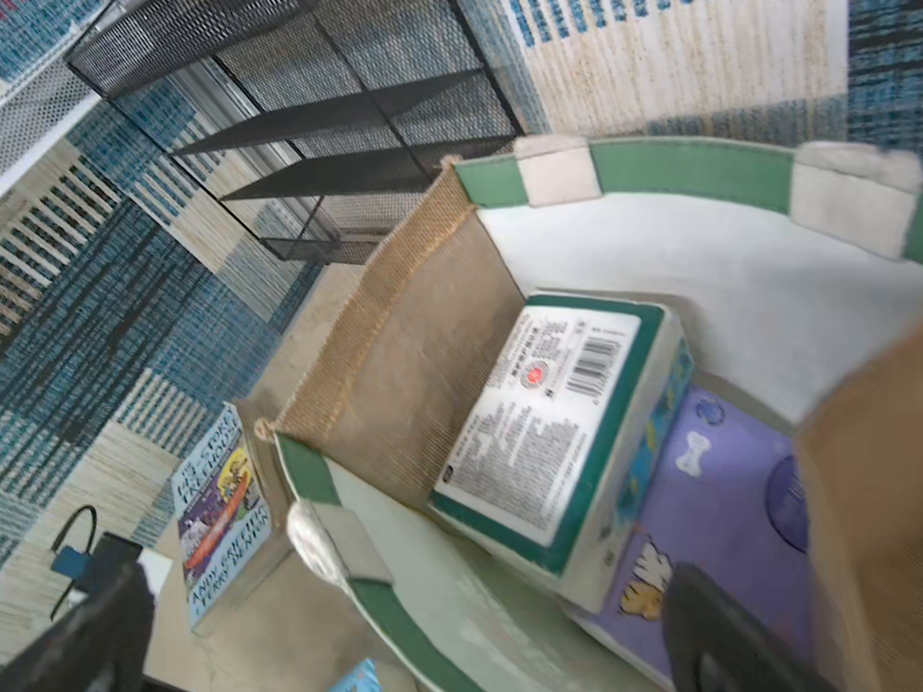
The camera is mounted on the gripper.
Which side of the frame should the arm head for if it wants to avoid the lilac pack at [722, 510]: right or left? left
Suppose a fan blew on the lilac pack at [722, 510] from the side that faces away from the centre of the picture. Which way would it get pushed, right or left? left
